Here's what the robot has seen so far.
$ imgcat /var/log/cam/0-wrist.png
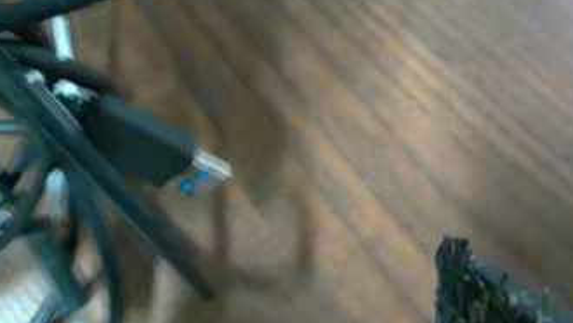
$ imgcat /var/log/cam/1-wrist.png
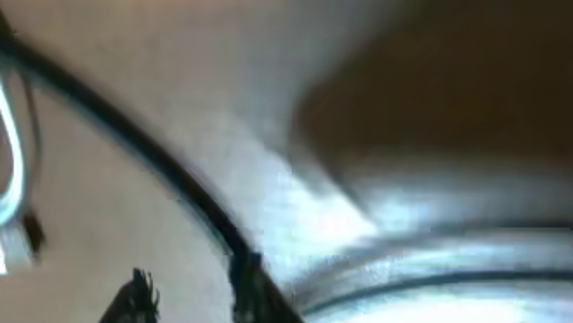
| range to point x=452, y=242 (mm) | 114 |
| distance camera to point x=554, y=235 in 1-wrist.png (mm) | 107 |
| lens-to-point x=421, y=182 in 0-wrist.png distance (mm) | 193 |
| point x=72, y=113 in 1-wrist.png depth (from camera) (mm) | 138 |
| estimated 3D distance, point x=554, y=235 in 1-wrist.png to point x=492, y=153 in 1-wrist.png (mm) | 17 |
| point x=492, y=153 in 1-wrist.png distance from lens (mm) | 105 |
